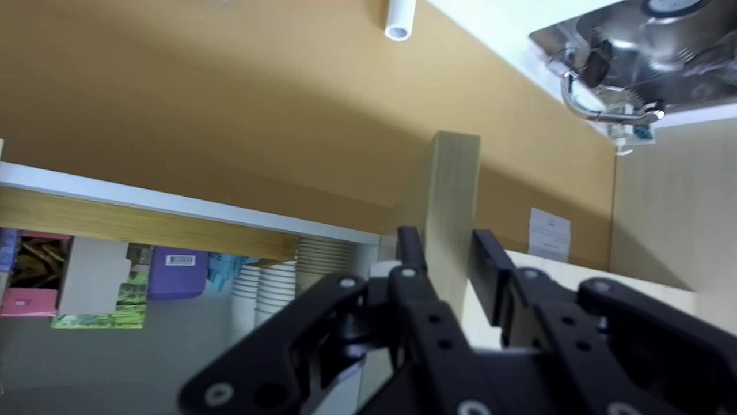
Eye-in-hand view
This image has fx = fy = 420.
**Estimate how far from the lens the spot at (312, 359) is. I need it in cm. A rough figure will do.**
10 cm

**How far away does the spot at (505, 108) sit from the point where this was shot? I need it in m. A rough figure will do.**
1.32 m

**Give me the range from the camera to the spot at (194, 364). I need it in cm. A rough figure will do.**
65 cm

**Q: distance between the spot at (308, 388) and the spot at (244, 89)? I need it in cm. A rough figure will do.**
73 cm

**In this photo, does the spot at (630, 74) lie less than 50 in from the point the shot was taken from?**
no

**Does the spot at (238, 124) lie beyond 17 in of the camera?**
yes

